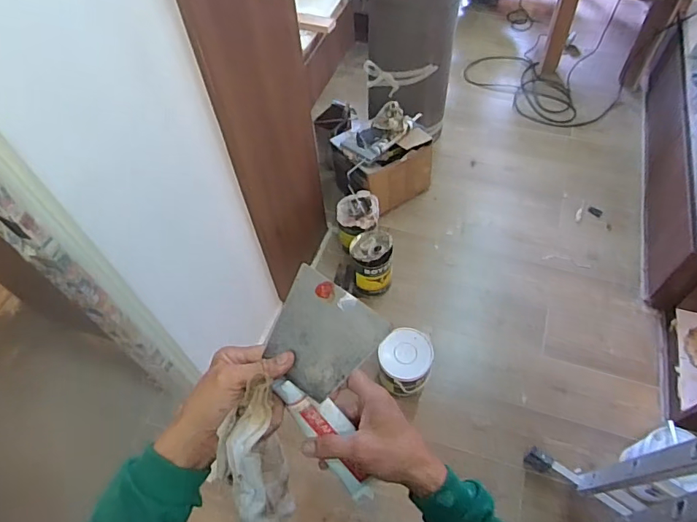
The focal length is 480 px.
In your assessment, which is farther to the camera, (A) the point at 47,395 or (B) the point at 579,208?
(B) the point at 579,208

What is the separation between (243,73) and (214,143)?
17.6 cm

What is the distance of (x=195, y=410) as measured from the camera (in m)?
0.422

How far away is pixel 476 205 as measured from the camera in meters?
2.053

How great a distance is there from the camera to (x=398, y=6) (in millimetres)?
1730

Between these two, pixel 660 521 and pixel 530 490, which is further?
pixel 530 490

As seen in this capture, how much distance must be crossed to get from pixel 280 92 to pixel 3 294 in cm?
130.7

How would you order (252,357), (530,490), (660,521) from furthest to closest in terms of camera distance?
(530,490)
(660,521)
(252,357)

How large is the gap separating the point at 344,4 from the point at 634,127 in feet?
4.847

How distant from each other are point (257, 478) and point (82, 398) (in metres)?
1.511

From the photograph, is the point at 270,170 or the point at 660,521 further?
the point at 270,170

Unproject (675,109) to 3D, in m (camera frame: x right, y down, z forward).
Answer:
(1.317, -0.610, 1.851)

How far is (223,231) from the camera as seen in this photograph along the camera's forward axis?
1.309 meters

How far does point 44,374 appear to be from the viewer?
5.581 feet

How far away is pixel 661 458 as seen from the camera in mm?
972

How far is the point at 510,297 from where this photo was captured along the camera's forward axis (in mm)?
1780

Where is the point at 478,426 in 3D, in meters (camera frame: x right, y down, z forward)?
(0.437, 0.557, 1.578)

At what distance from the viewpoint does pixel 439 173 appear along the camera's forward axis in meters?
2.213

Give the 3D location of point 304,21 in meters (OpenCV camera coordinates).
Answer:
(-0.122, -0.679, 1.357)

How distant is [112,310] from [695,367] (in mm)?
1780

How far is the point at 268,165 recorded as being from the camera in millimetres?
1334

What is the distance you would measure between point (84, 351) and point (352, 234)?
1.015 m

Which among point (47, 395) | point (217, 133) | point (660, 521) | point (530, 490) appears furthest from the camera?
point (47, 395)
